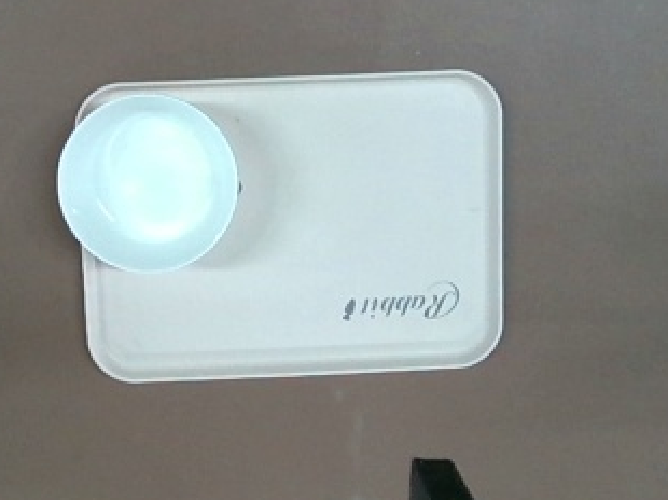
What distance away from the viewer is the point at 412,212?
2.041 feet

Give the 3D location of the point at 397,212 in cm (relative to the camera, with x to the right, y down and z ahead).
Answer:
(4.5, -2.8, 62.1)

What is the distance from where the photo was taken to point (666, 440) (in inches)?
27.15

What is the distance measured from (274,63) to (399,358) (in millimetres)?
237

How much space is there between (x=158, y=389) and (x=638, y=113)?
40.6 cm

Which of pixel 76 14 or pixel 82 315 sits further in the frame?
pixel 82 315

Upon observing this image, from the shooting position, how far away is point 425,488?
0.15 m

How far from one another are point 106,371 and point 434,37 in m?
0.34

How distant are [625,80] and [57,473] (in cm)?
51.0

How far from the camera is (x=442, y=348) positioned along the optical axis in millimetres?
646

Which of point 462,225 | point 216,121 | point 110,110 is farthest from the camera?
point 462,225

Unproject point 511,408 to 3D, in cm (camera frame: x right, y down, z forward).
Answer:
(13.1, 11.7, 66.6)

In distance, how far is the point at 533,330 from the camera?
2.152ft

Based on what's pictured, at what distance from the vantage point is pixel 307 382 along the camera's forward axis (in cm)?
63.9

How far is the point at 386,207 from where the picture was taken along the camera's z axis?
619 millimetres

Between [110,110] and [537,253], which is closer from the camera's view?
[110,110]

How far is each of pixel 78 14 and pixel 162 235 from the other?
0.551 ft

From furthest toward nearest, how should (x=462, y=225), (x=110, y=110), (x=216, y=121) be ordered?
(x=462, y=225) > (x=216, y=121) > (x=110, y=110)

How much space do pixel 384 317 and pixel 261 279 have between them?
0.10m

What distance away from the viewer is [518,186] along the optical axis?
0.63 m

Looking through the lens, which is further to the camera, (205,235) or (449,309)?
(449,309)

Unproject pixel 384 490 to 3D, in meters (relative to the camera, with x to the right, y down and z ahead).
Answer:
(0.036, 0.180, 0.665)

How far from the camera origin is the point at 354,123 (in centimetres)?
60.3
